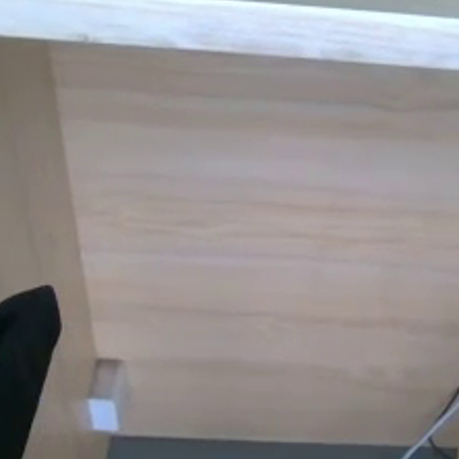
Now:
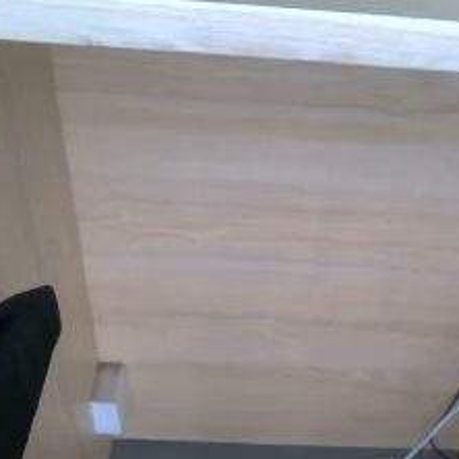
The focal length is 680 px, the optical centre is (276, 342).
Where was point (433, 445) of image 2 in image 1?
[431, 443]
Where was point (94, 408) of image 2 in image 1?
[91, 405]
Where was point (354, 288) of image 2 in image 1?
[353, 286]
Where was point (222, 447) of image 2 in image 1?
[220, 444]
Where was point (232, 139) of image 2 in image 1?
[231, 136]
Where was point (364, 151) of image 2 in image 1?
[364, 148]
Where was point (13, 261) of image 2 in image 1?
[10, 258]
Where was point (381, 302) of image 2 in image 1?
[380, 300]
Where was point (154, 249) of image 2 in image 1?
[152, 246]
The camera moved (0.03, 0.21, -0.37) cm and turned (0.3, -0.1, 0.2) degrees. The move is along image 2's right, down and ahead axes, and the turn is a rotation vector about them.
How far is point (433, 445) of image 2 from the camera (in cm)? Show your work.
Same point in image 1: (431, 443)
Lens distortion: small
Without the rotation = (431, 443) rotated by (-0.3, 0.1, -0.2) degrees = (433, 446)
Disparity in y = 446 - 445 = 1 px, too small to triangulate
Depth by eye ~ 124.4 cm
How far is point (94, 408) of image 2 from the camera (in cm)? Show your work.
Same point in image 1: (91, 405)
Lens distortion: small
Without the rotation = (91, 405) rotated by (-0.3, 0.1, -0.2) degrees = (92, 409)
Disparity in x = 92 - 94 = -2 px, too small to triangulate
Depth by eye ~ 101.9 cm
